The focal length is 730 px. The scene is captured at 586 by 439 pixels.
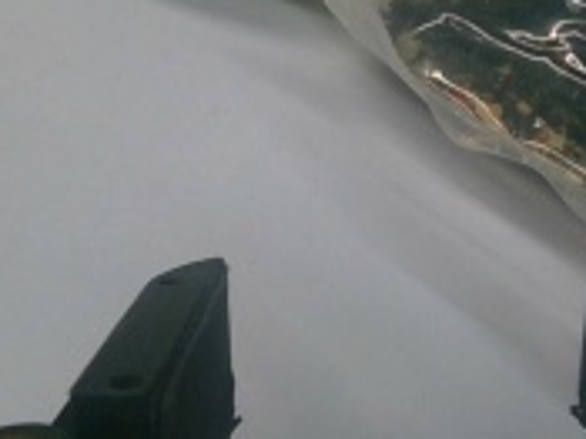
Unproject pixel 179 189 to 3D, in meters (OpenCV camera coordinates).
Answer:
(-0.028, -0.007, 0.182)

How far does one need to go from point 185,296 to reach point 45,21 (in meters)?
0.166

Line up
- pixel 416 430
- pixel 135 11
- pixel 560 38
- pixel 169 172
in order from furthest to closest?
pixel 135 11 → pixel 169 172 → pixel 560 38 → pixel 416 430

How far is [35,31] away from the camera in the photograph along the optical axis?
22.6cm

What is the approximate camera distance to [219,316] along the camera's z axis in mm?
95

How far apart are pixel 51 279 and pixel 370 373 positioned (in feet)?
0.250

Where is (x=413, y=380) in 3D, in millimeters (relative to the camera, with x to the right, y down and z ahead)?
(24, 32, 144)

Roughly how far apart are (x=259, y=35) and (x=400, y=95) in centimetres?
4.8

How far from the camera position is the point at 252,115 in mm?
195

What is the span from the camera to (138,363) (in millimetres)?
74

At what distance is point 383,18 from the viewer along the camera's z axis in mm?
186

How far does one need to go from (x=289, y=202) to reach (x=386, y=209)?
23 mm

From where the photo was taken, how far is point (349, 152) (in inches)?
7.25

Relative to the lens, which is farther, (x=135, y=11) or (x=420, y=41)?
(x=135, y=11)

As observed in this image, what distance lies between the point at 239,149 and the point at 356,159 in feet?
0.099

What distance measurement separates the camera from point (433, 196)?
17.3 cm

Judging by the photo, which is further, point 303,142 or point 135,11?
point 135,11

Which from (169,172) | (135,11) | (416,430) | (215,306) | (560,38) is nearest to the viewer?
(215,306)

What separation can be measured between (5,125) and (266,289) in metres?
0.091

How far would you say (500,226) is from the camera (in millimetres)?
165

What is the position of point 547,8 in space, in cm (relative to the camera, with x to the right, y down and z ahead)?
(5.9, -4.9, 16.7)

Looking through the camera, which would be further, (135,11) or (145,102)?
(135,11)

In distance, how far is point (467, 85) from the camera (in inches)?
6.56
